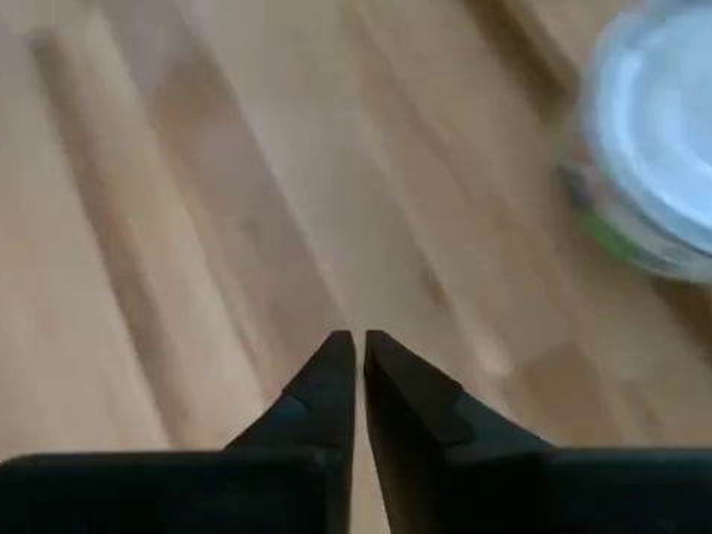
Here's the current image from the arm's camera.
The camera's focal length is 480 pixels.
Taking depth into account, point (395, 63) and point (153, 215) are 13.6 cm apart.
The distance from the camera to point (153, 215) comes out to 21.6 cm.
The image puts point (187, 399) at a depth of 19.9 cm.
